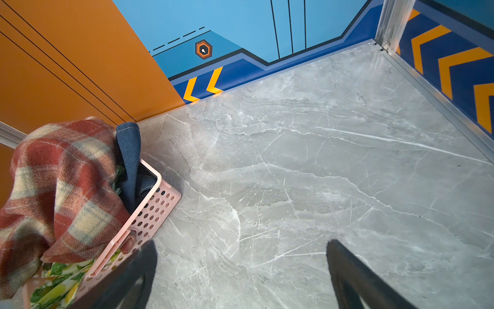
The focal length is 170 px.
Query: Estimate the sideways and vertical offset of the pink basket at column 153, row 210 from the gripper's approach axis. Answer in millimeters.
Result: 156 to the left and 147 down
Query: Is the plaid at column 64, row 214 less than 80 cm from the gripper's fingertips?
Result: yep
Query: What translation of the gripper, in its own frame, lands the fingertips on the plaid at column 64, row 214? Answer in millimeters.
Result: 275 to the left, 120 down and 142 forward
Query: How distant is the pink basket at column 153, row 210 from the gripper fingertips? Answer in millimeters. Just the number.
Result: 277
